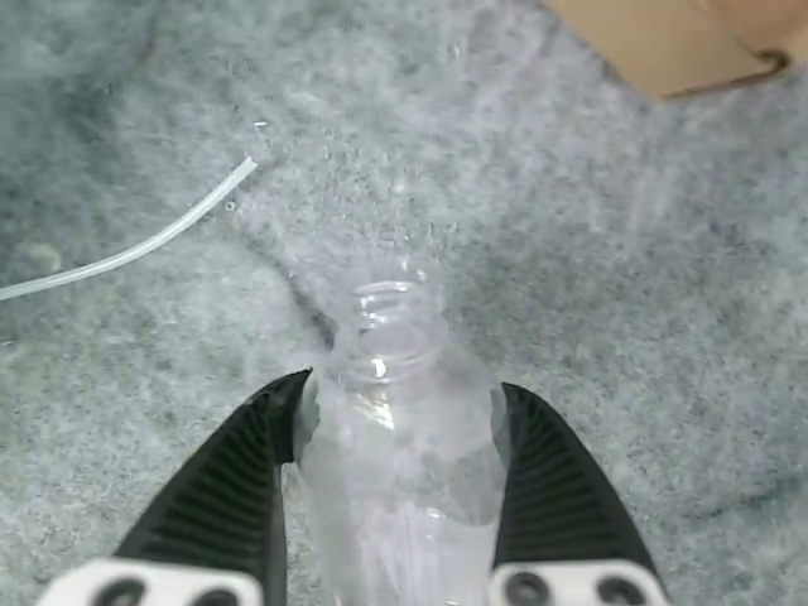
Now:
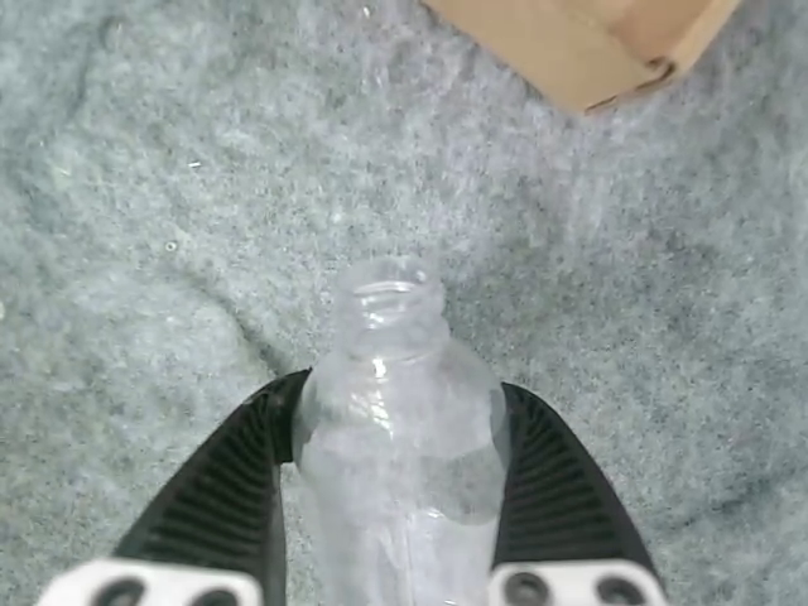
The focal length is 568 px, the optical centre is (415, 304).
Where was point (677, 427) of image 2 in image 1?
[715, 420]
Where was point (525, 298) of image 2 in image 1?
[579, 283]
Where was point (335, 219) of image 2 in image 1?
[397, 189]
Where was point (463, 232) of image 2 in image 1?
[525, 213]
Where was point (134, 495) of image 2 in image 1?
[175, 451]
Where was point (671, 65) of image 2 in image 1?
[783, 58]
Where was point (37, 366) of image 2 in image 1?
[87, 317]
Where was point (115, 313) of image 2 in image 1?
[170, 270]
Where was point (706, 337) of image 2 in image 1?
[754, 334]
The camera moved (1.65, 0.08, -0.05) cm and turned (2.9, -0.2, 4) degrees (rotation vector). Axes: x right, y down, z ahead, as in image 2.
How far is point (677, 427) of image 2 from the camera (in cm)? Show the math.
In image 1: (715, 420)
Lens distortion: small
Corrected for the turn = (715, 420) rotated by (-2.9, 0.2, -4) degrees = (729, 429)
Shift in x = 729 - 677 = 52 px
Pixels from centre = 729 - 415 = 314 px
Depth = (focal length · move right - pixels from centre · move ahead) / shift = (568 · 1.65 - 314 · (-0.05)) / 52 = (937.2 - (-15.7)) / 52 = 952.9 / 52 = 18.3 cm
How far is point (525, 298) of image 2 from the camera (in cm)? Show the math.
In image 1: (579, 283)
Lens distortion: small
Corrected for the turn = (579, 283) rotated by (-2.9, 0.2, -4) degrees = (580, 300)
Shift in x = 580 - 525 = 55 px
Pixels from centre = 580 - 415 = 165 px
Depth = (focal length · move right - pixels from centre · move ahead) / shift = (568 · 1.65 - 165 · (-0.05)) / 55 = (937.2 - (-8.25)) / 55 = 945.45 / 55 = 17.2 cm
